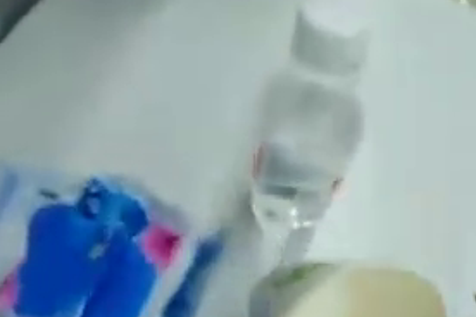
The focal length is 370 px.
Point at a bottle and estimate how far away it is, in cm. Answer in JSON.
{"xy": [309, 130], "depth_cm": 16.6}
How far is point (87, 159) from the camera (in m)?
0.302
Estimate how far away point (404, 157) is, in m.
0.318
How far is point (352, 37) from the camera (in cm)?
12.9
